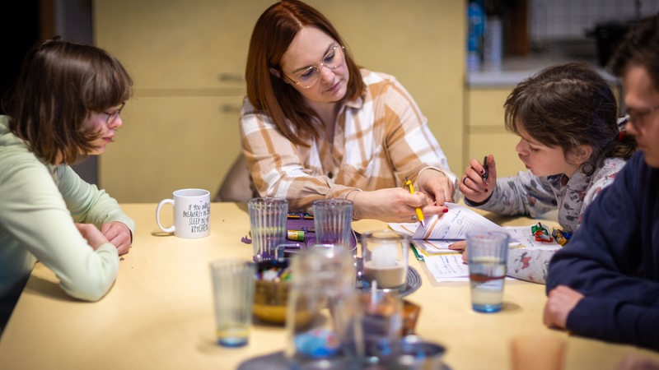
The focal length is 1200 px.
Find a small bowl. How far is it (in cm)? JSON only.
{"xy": [271, 293], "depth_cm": 204.2}
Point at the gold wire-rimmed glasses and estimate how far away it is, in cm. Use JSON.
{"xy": [315, 71], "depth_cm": 283.6}
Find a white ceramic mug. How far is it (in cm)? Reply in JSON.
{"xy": [188, 213], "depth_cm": 254.1}
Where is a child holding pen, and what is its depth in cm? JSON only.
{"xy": [552, 154], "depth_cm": 242.7}
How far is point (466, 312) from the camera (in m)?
2.122
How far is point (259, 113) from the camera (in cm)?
290.4
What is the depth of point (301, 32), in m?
2.825
